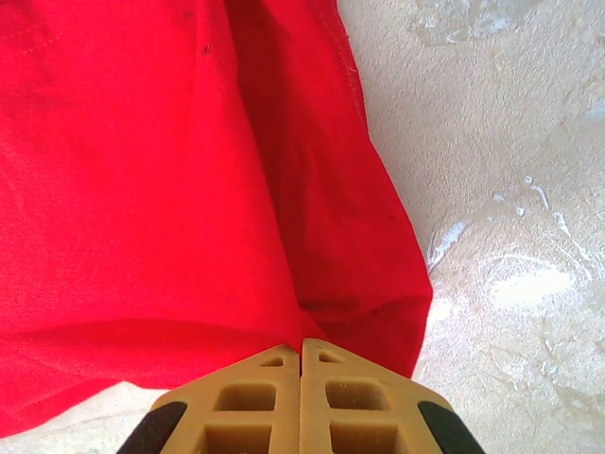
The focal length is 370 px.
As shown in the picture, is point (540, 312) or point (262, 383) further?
point (540, 312)

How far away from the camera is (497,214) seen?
11.9 cm

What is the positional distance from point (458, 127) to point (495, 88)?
0.049 ft

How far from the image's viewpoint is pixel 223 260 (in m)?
0.130

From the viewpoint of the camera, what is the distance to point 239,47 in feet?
0.398

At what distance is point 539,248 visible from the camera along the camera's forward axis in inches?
4.66

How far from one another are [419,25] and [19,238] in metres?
0.176

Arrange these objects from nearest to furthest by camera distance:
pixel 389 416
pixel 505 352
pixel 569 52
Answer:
pixel 389 416
pixel 569 52
pixel 505 352

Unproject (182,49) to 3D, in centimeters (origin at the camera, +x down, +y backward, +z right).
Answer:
(-5.9, -12.5, -4.0)

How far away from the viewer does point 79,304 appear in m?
0.156

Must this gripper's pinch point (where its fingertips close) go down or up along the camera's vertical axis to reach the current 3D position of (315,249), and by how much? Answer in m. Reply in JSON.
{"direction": "up", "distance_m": 0.025}

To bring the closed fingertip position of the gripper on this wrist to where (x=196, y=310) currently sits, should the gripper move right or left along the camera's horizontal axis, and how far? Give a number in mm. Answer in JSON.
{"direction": "left", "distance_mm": 40}

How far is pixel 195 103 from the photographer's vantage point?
124 millimetres

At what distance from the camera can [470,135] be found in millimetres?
116

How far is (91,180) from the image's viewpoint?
14.5cm

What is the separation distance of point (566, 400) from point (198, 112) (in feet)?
0.524

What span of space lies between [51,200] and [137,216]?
0.127 feet

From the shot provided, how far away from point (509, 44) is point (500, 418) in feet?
0.419

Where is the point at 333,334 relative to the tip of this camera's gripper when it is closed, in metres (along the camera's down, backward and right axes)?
(0.005, -0.037, 0.011)

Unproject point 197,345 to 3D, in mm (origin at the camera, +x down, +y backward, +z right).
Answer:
(46, -142, -39)

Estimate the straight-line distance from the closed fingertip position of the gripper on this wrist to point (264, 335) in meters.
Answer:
0.036

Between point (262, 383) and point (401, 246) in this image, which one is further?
point (401, 246)

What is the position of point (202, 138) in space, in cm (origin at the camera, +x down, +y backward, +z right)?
(-2.8, -12.1, -3.2)

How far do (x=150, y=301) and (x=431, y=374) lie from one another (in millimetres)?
111

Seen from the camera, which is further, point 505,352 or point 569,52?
point 505,352

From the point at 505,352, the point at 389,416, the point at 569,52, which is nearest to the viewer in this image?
the point at 389,416

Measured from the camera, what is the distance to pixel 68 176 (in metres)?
0.146
